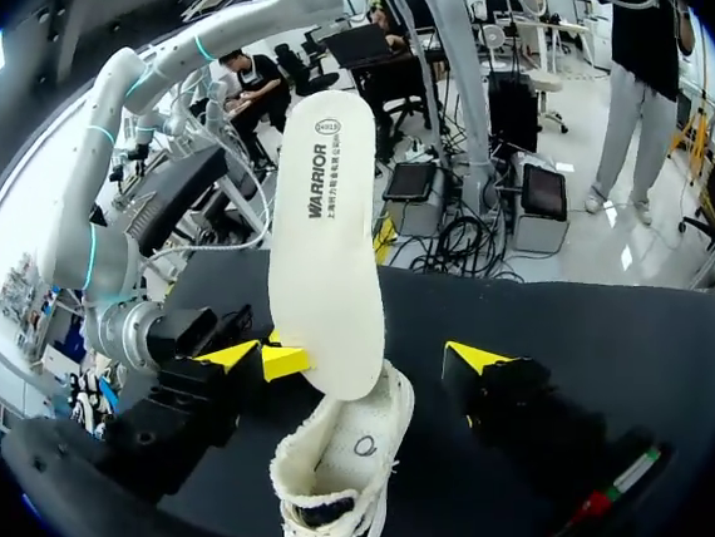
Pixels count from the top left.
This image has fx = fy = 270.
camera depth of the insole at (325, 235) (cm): 17.3
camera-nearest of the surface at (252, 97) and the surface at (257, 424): surface at (257, 424)
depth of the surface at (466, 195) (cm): 111.3
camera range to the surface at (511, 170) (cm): 99.6
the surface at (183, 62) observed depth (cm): 30.3
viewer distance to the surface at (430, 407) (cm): 24.4
